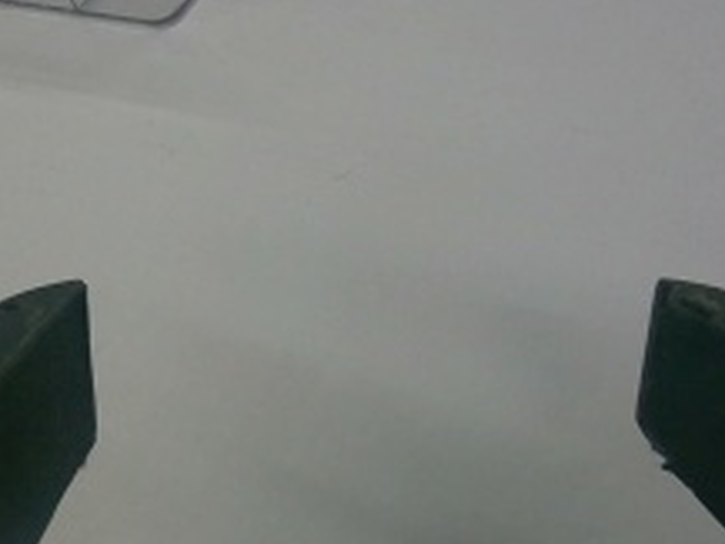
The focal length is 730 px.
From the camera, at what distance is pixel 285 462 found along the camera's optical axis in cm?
15.3

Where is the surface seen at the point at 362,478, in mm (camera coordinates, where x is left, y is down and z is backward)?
(0, 42, -148)

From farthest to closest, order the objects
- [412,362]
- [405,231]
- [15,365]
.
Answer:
1. [405,231]
2. [412,362]
3. [15,365]

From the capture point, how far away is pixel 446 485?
14.5cm

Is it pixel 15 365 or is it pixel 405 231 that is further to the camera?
pixel 405 231

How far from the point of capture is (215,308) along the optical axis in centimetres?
17.8

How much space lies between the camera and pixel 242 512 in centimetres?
14.8

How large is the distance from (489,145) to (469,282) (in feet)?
0.140

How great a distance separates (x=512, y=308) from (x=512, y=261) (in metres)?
0.013

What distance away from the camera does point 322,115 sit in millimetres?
210

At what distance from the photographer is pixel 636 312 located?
0.160 meters

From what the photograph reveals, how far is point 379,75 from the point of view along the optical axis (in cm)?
21.6

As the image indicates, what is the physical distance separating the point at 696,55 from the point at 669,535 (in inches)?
5.00

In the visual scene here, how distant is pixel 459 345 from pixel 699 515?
5.5 cm

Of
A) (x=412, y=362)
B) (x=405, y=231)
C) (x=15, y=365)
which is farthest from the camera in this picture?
(x=405, y=231)

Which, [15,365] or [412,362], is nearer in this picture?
[15,365]

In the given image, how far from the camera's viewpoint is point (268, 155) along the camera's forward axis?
8.05 inches

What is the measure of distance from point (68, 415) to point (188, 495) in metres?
0.071

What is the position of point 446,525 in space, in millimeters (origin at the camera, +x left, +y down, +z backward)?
(-16, 49, -141)

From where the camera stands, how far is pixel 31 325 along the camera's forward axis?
79 millimetres

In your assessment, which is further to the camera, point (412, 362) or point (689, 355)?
point (412, 362)

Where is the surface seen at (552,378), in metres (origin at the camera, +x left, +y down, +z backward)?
(-0.039, 0.022, -0.154)

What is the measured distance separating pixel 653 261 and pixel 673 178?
25mm
